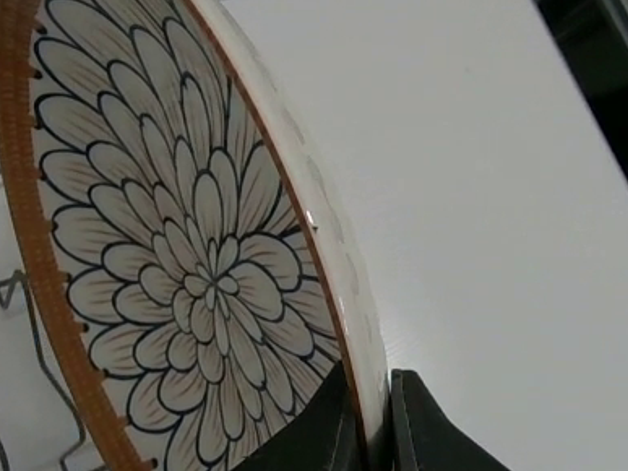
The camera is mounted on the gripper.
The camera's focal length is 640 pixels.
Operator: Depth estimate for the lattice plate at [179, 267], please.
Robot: 0.215 m
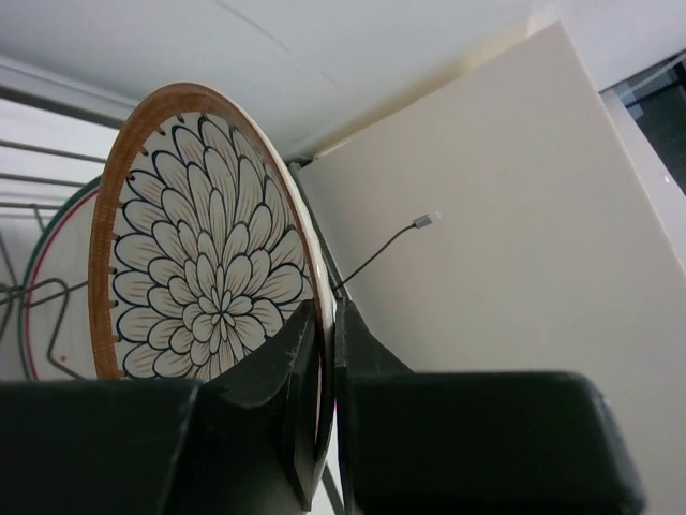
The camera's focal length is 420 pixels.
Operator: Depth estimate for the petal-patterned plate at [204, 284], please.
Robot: 0.196 m
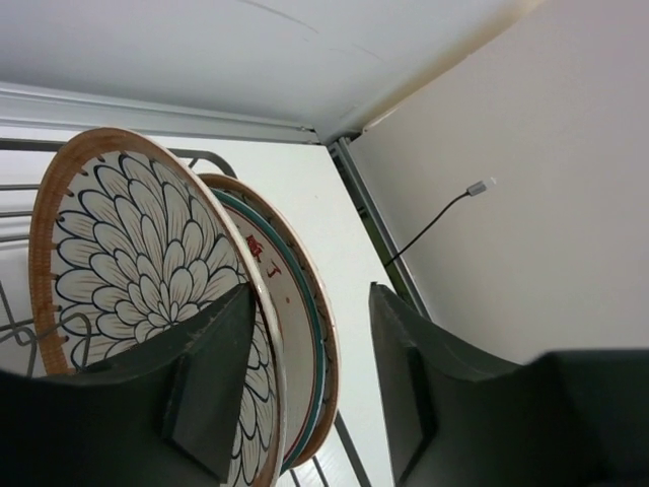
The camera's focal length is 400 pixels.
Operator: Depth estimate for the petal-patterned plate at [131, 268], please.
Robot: 0.213 m
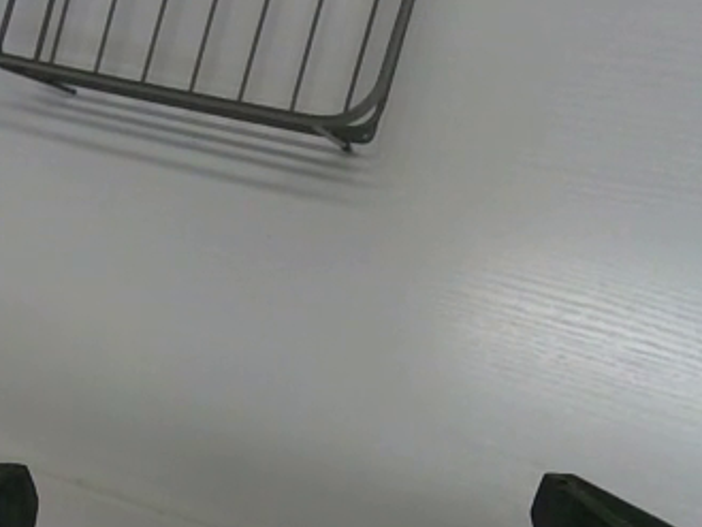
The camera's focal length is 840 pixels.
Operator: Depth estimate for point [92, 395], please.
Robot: 0.474 m
